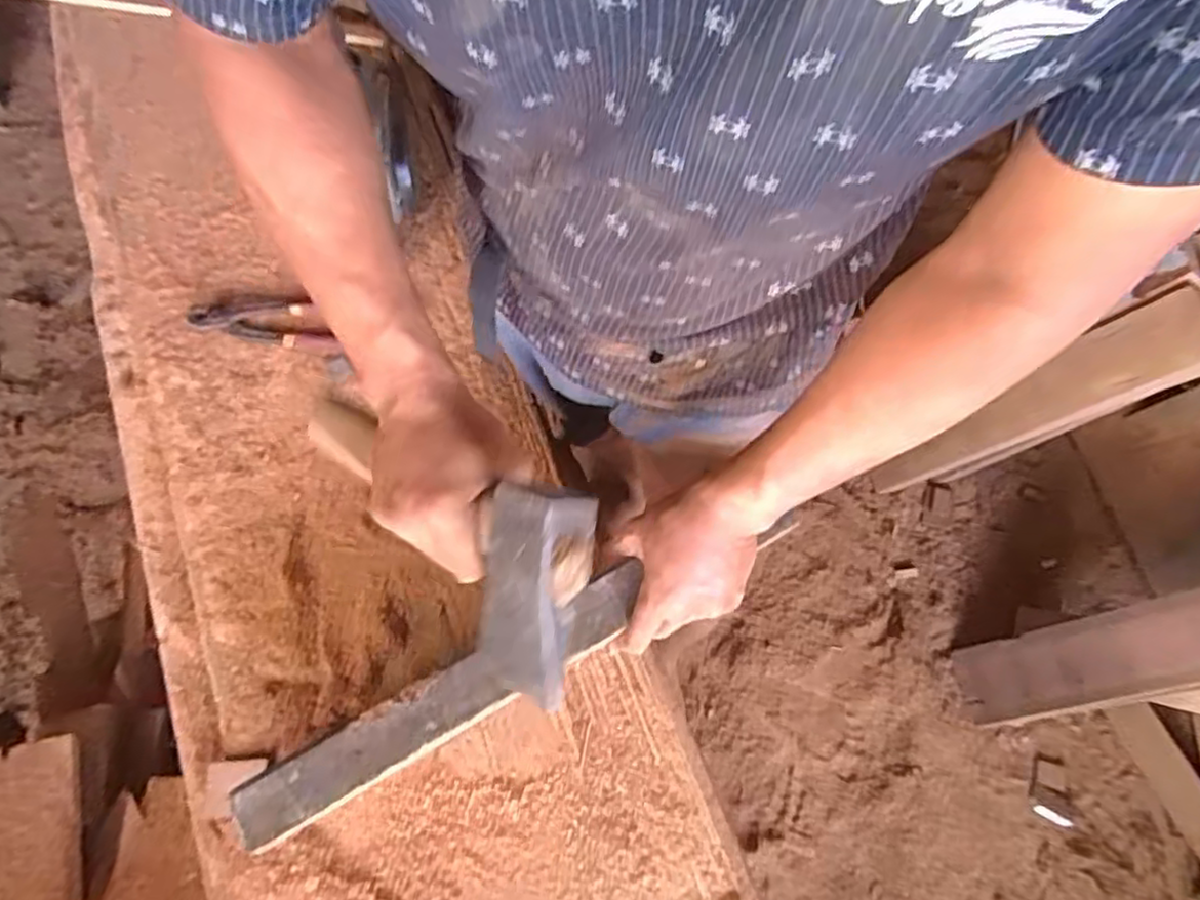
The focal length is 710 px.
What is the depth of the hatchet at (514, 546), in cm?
48.4
